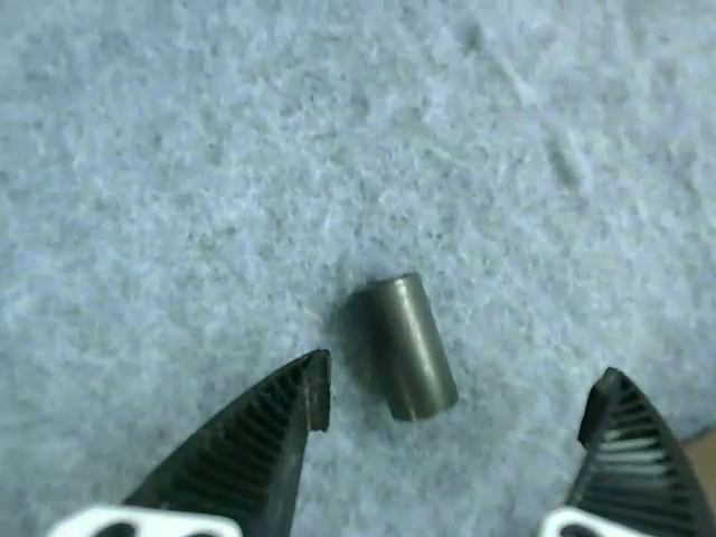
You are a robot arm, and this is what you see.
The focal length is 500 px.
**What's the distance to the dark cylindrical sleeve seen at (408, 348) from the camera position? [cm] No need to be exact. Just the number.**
12

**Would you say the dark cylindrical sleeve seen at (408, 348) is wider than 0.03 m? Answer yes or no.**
No

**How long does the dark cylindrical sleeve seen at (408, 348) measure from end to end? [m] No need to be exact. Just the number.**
0.03

